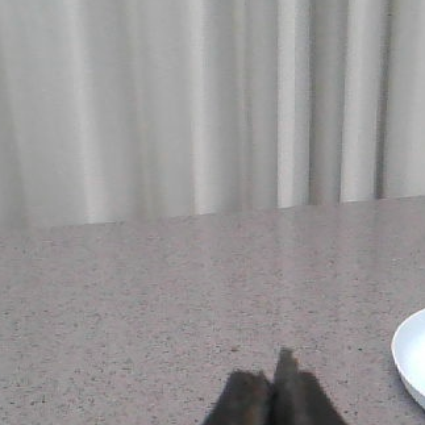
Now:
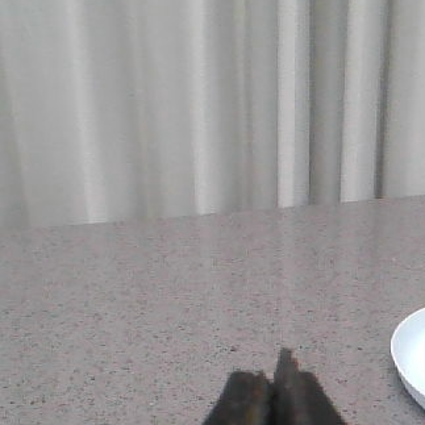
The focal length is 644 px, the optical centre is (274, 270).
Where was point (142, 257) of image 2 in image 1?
[142, 257]
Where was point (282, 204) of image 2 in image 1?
[282, 204]
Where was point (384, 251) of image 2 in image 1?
[385, 252]
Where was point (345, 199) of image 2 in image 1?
[345, 199]
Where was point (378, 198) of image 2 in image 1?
[378, 198]
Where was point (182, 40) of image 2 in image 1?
[182, 40]
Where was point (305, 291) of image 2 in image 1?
[306, 291]
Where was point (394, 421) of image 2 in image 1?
[395, 422]
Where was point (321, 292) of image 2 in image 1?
[322, 293]
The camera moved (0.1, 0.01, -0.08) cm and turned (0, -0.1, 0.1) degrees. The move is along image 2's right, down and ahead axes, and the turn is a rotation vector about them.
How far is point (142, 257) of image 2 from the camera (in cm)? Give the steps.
Same point in image 1: (142, 257)
Lens distortion: small
With the camera's turn undone = (142, 257) rotated by (0, 0.1, -0.1) degrees = (143, 257)
Disparity in x = 143 − 142 = 1 px, too small to triangulate
Estimated depth ≈ 68.0 cm
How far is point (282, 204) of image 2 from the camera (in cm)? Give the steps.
Same point in image 1: (282, 204)
Lens distortion: small
With the camera's turn undone = (282, 204) rotated by (0, 0.1, -0.1) degrees = (283, 204)
Disparity in x = 283 − 282 = 1 px, too small to triangulate
Estimated depth ≈ 83.9 cm
